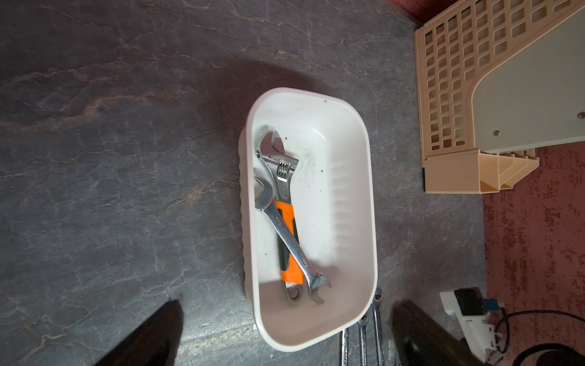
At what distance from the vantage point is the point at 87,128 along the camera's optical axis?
0.190 m

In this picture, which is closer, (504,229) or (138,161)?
(138,161)

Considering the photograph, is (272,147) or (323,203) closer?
(272,147)

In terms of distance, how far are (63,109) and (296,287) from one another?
0.289 m

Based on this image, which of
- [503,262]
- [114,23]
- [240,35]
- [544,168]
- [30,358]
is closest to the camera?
[30,358]

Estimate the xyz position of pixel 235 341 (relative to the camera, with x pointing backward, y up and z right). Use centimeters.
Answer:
(-24.4, -16.9, -6.6)

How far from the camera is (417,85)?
461 millimetres

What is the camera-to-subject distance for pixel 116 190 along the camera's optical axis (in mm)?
198

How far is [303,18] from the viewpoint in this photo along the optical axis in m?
0.323

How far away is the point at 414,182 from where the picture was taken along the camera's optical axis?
44.1cm

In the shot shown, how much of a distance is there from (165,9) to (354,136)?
0.826 feet

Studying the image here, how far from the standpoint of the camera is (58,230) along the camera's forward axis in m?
0.176

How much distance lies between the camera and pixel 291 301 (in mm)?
270

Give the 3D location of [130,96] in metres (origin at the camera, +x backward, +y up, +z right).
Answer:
(-0.208, 0.079, -0.158)

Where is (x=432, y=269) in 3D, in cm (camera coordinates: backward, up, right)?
(-45.7, -16.9, 28.9)

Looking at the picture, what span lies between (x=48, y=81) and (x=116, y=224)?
0.126 m

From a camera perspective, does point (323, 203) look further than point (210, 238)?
Yes

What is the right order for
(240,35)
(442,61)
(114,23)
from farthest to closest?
(442,61) → (240,35) → (114,23)

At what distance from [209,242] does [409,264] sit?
1.218ft

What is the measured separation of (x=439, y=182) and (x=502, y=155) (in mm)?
127

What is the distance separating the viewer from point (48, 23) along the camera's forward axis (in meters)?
0.181

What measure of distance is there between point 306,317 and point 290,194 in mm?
137

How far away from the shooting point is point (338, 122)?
286 mm
